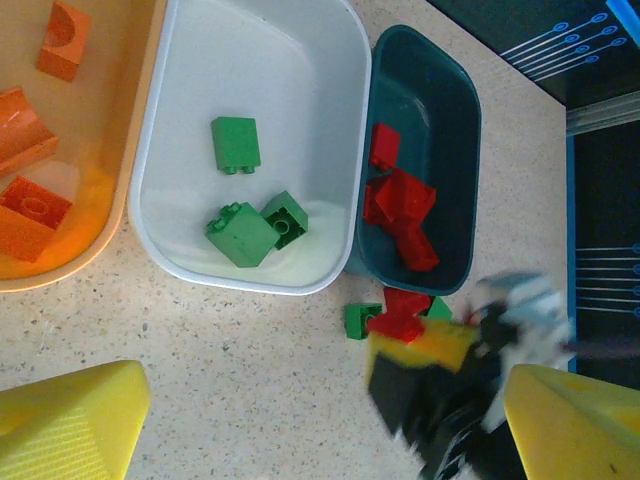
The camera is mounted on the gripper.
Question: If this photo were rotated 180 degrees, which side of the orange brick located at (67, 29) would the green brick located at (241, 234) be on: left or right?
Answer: left

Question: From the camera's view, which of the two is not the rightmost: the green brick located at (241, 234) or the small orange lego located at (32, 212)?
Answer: the small orange lego

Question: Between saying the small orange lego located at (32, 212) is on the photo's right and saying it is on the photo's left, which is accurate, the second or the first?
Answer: the second

